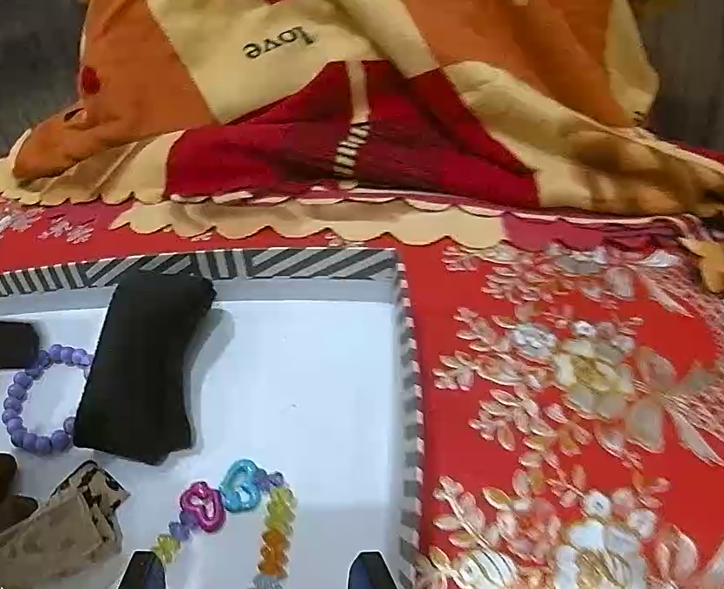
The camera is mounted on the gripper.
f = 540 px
ok so the red floral tablecloth located at 634,468 and the leopard-print bow located at 9,564, which one is further away from the camera in this shot
Tell me briefly.
The red floral tablecloth is farther.

Would pixel 111,280 be farther from the viewpoint than pixel 596,173? Yes or no?
no

So is pixel 531,487 further from the camera than 9 centimeters, would you say? Yes or no?
yes

Can you estimate how far pixel 111,280 is from pixel 528,403? Tell me briefly.
Close to 23.7 centimeters.

Give the depth of pixel 114,251 relative to the camera. Tell me briefly.
Around 35.2 centimeters.

Pixel 366,68 is it farther from camera than pixel 52,280? Yes or no?
yes

The red floral tablecloth located at 634,468 and the leopard-print bow located at 9,564: distance? Tell me briefly.
My estimate is 27.8 centimeters.

